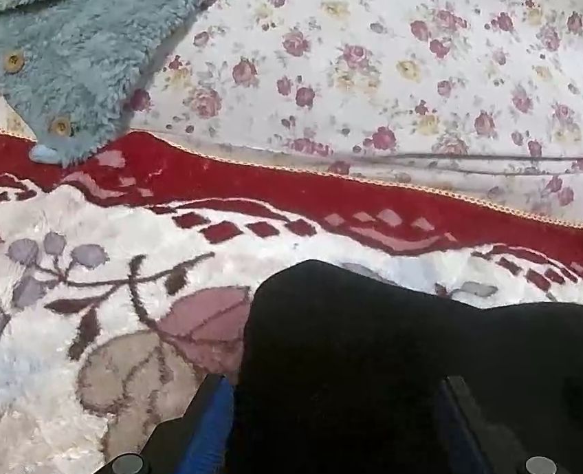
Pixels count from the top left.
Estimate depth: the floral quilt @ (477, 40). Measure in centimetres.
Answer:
I'd estimate 42.1 centimeters.
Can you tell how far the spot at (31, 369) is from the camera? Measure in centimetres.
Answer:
19.2 centimeters or so.
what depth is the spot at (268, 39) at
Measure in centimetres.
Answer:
Roughly 41.0 centimeters.
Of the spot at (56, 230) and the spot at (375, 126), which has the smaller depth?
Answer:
The spot at (56, 230) sits closer.
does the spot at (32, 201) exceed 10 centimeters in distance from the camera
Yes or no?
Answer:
yes
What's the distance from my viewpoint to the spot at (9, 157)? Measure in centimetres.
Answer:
Maybe 39.4 centimeters.
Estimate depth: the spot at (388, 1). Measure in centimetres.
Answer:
41.2 centimeters, roughly.
